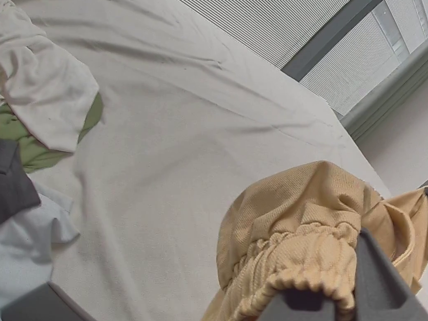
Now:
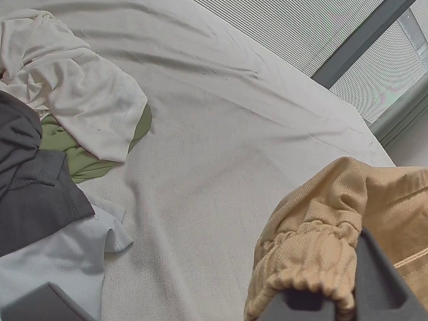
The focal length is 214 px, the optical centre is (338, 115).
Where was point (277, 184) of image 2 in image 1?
[232, 177]
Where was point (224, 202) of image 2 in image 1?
[174, 195]
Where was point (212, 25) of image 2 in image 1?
[177, 13]
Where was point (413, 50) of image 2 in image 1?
[387, 44]
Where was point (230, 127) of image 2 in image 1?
[185, 118]
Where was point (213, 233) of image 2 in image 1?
[160, 226]
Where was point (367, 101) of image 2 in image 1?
[338, 94]
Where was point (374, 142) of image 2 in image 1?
[344, 136]
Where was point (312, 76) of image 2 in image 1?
[282, 68]
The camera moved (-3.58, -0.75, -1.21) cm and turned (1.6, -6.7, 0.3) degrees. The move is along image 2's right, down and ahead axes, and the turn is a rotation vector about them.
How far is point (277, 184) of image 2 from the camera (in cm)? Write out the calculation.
Match in image 1: (232, 177)
Lens distortion: too large to triangulate
Depth by eye ≈ 41.5 cm
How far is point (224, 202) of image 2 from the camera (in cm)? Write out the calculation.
Match in image 1: (174, 195)
Lens distortion: too large to triangulate
Depth by eye ≈ 29.3 cm
